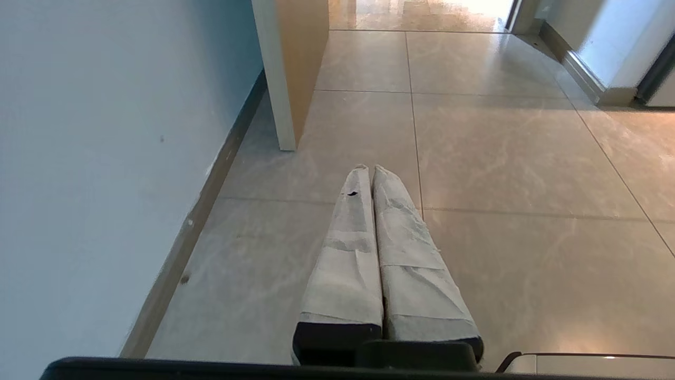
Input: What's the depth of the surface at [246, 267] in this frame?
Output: Roughly 0.861 m.
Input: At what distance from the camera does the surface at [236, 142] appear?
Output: Roughly 1.162 m.
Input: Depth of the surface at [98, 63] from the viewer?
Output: Roughly 0.569 m.
